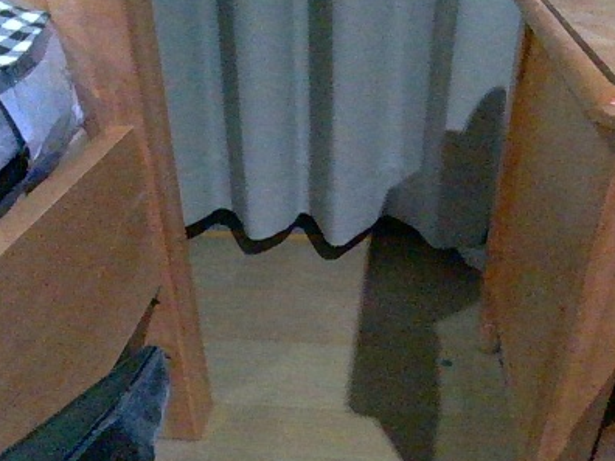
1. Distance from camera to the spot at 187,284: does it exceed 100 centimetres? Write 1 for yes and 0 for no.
0
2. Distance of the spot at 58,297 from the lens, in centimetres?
40.3 centimetres
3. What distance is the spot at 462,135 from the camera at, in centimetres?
90.5 centimetres
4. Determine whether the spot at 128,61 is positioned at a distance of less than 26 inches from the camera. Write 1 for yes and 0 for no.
1
